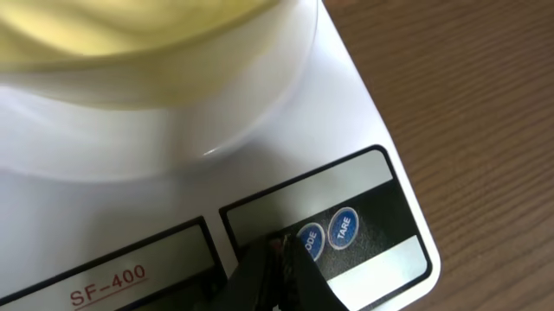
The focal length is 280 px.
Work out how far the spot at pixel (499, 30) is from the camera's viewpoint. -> Close to 16.3 cm.
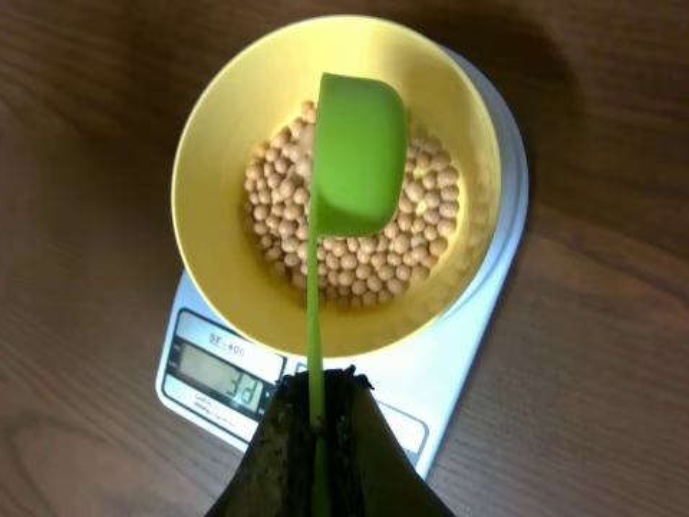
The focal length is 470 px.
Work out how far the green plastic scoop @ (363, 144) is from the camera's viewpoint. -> Close to 12.3 cm.
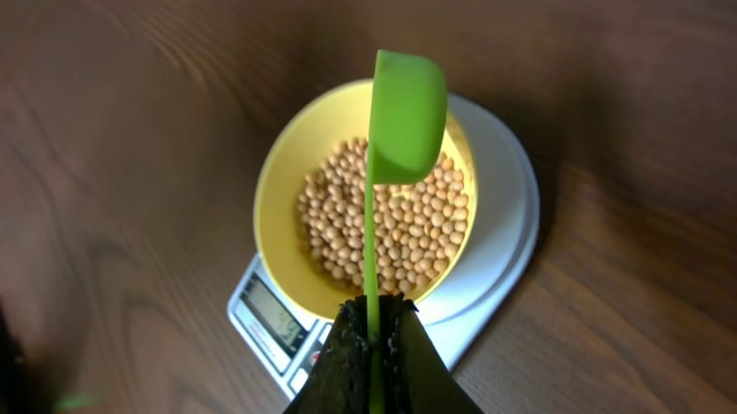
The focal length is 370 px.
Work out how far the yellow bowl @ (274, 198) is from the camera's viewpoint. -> Close to 21.1 cm.
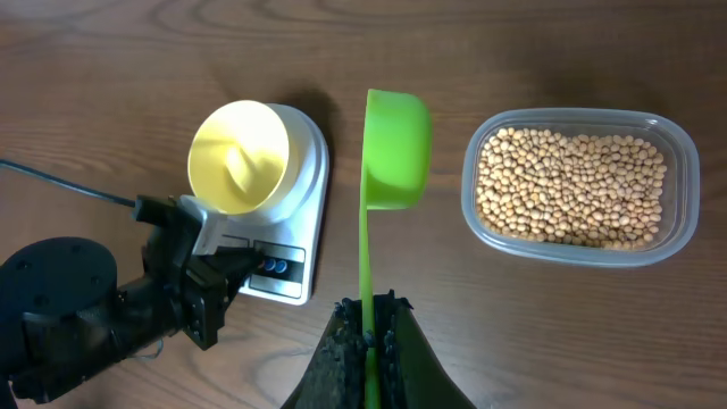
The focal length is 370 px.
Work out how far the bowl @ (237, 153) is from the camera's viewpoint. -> Close to 41.3 cm.
